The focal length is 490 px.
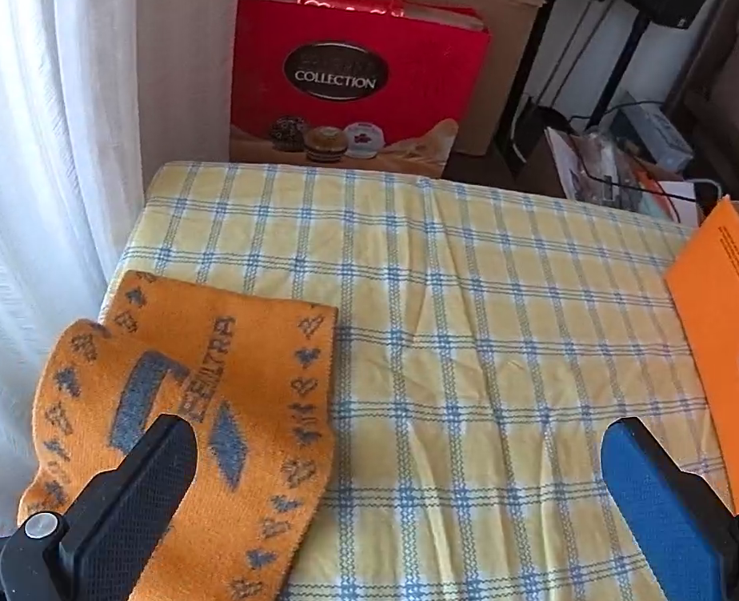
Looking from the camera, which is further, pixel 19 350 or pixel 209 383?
pixel 19 350

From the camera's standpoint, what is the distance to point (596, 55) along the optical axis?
0.892m

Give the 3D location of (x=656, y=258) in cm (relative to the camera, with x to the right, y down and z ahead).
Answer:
(25.2, -3.6, 38.3)

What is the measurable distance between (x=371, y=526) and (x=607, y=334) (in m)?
0.210

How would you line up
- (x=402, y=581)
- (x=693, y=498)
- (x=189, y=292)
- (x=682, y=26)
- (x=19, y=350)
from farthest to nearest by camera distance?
1. (x=682, y=26)
2. (x=19, y=350)
3. (x=189, y=292)
4. (x=402, y=581)
5. (x=693, y=498)

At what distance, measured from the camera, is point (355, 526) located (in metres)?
0.213

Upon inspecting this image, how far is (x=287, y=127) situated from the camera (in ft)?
1.879

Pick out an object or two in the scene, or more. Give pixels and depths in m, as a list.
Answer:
- yellow-and-blue checked tablecloth [482, 325]: 0.302 m

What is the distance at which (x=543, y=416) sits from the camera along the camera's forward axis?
0.267 metres

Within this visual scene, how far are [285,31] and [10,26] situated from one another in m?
0.351

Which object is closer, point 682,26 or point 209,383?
point 209,383

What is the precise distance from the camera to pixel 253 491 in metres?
0.183

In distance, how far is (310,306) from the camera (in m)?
0.268

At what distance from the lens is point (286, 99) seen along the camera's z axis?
0.542 meters

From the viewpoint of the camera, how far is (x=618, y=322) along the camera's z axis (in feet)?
1.064

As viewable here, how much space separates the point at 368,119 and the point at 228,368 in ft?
1.378

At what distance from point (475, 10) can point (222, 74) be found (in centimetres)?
34.1

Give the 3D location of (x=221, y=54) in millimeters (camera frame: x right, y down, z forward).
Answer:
(-136, -218, 393)
